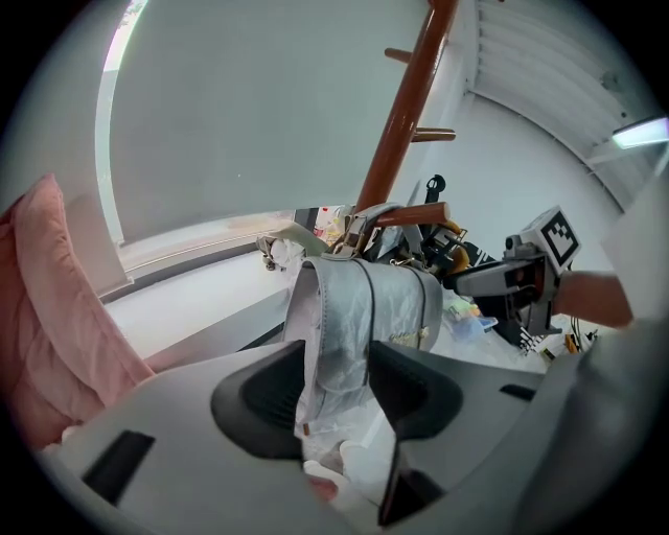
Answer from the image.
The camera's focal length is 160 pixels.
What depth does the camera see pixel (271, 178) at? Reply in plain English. 51.3 cm or so.
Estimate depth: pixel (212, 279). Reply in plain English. Maybe 53.2 cm.
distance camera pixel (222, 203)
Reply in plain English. The depth is 42.1 cm.
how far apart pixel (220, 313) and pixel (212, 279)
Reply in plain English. Straight line: 17.5 cm.
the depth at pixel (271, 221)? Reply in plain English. 93.2 cm, roughly.
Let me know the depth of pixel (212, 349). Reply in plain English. Somewhere near 44.9 cm.
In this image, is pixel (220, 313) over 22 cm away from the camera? Yes.
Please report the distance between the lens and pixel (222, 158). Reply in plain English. About 34.1 cm.
